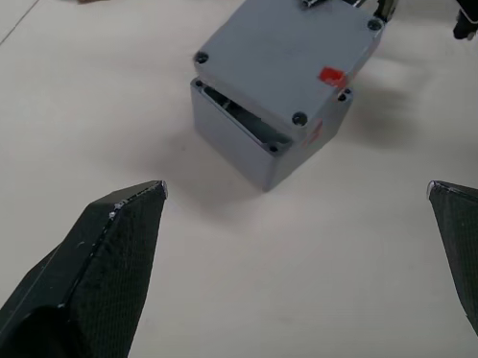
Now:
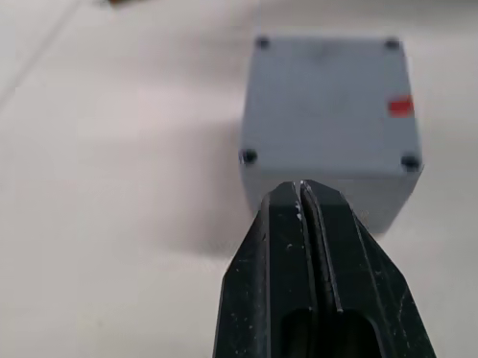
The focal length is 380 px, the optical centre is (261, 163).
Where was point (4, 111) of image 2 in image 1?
out of view
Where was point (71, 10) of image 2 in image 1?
[35, 1]
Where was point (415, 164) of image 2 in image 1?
moved
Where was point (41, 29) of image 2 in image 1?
[4, 16]
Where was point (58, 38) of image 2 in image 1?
[22, 27]
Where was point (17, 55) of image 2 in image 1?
out of view
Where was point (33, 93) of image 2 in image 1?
out of view
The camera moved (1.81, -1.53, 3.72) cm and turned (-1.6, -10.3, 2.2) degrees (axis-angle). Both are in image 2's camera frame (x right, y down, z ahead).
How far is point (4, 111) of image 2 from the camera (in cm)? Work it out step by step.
In image 1: out of view, so can't triangulate
Depth by eye ≈ 25.3 cm
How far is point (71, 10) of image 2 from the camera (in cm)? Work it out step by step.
In image 1: (35, 1)
Lens distortion: small
Corrected for the turn = (35, 1) rotated by (1.6, 10.3, -2.2) degrees = (112, 10)
Parallax in x = 112 - 71 = 41 px
Pixels from centre = 112 - 261 = -149 px
Depth = (focal length · move right - pixels from centre · move ahead) / parallax = (380 · 1.81 - (-149) · 3.72) / 41 = (687.8 - (-554.28)) / 41 = 1242.08 / 41 = 30.3 cm
